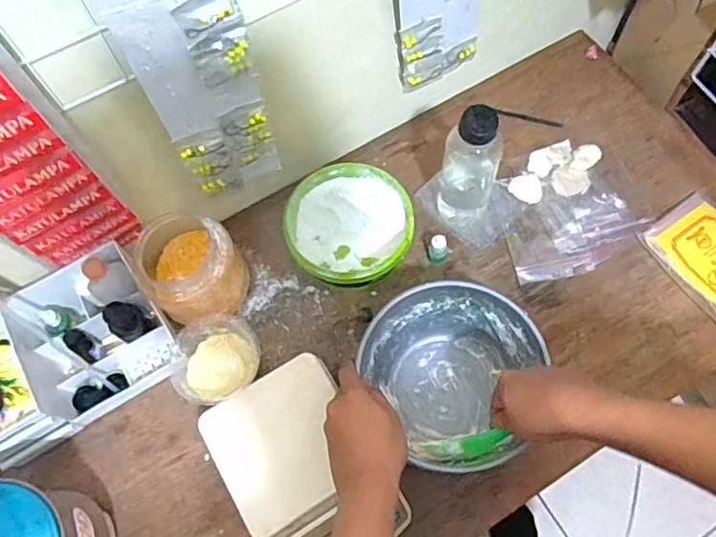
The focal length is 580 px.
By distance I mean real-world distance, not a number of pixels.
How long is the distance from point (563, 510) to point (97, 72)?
4.242 feet

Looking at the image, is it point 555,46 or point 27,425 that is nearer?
point 27,425

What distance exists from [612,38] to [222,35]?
0.710 meters

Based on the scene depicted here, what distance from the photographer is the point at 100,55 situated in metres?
0.484

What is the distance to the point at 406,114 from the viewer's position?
805 millimetres

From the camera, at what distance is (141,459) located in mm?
669

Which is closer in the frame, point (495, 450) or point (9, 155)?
point (9, 155)

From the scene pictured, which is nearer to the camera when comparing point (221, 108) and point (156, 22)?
point (156, 22)

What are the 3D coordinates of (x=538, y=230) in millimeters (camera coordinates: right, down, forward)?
(235, -49, 743)

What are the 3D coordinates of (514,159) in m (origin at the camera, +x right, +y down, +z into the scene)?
(0.215, -0.149, 0.784)

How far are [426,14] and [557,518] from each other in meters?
1.151

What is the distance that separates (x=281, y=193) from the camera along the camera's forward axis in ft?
2.502

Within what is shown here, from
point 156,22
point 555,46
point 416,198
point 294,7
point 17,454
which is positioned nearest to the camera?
point 156,22

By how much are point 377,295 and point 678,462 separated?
0.408 m

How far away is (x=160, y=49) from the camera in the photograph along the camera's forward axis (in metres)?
0.474

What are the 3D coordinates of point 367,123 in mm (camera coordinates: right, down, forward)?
(13, -196, 779)

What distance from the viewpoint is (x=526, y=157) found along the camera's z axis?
2.563 ft

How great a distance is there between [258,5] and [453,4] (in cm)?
22.9

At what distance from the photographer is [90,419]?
0.670 metres

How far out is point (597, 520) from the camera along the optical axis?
1288 millimetres

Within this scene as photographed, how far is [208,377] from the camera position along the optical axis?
674 mm

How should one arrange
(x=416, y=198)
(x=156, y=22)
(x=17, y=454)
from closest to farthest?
1. (x=156, y=22)
2. (x=17, y=454)
3. (x=416, y=198)

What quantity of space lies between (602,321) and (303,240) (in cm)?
38.8
